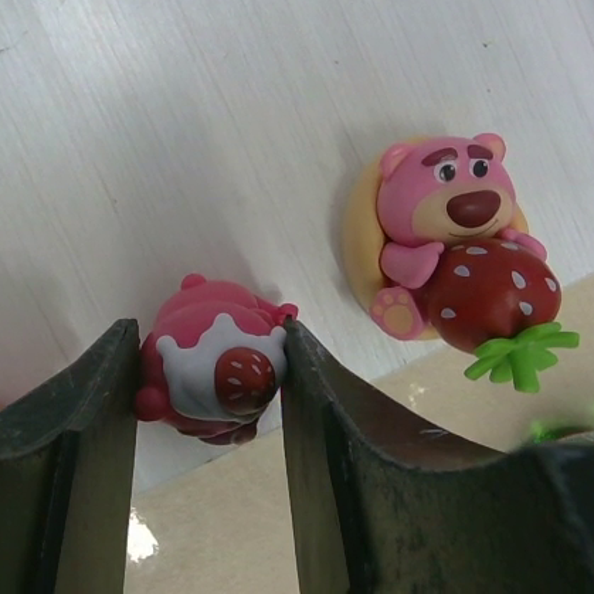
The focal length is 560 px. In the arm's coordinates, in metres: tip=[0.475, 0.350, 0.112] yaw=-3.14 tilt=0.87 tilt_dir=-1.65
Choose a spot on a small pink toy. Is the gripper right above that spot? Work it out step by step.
Small pink toy: pixel (211, 353)
Spot straight below the gripper: (210, 329)
Offset right in the image ≈ -0.002 m
Offset up in the image ≈ -0.002 m
Image right, in the arm's axes = (cos(yaw), sin(yaw)) = (cos(-3.14), sin(-3.14)) = (-1.000, -0.002)
Image up, in the arm's axes = (-sin(yaw), cos(yaw)) = (0.002, -1.000)
Move = offset right × image right + offset up × image up = -0.002 × (-1.000, -0.002) + (-0.002) × (0.002, -1.000) = (0.002, 0.002) m
New position = tip + move = (0.475, 0.350) + (0.002, 0.002) = (0.477, 0.352) m
Distance to move = √(0.002² + 0.002²) = 0.003 m
Lined up (within 0.02 m)? 0.003 < 0.02, so yes
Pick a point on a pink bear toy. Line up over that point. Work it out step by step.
Pink bear toy: pixel (445, 196)
Spot straight below the gripper: (210, 329)
Offset right in the image ≈ 0.060 m
Offset up in the image ≈ 0.035 m
Image right, in the arm's axes = (cos(yaw), sin(yaw)) = (cos(-3.14), sin(-3.14)) = (-1.000, -0.002)
Image up, in the arm's axes = (-sin(yaw), cos(yaw)) = (0.002, -1.000)
Move = offset right × image right + offset up × image up = 0.060 × (-1.000, -0.002) + 0.035 × (0.002, -1.000) = (-0.060, -0.035) m
New position = tip + move = (0.475, 0.350) + (-0.060, -0.035) = (0.415, 0.315) m
Distance to move = √((-0.060)² + (-0.035)²) = 0.069 m
Already lined up (within 0.02 m)? 0.069 ≥ 0.02, so no
